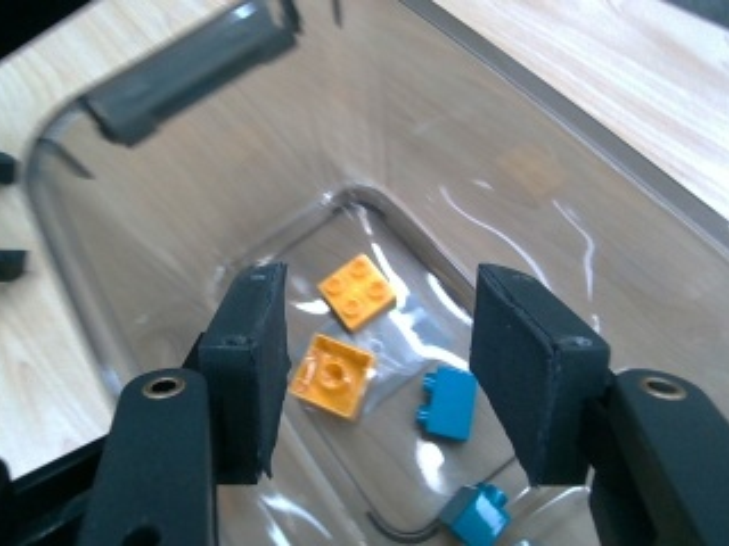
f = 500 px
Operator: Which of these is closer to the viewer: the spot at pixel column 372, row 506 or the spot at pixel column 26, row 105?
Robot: the spot at pixel column 372, row 506
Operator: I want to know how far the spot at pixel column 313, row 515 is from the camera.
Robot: 235 mm
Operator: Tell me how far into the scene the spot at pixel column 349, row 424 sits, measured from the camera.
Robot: 250 mm
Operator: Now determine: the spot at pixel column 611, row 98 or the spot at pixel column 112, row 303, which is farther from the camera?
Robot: the spot at pixel column 611, row 98
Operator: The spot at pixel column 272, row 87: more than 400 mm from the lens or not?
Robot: no
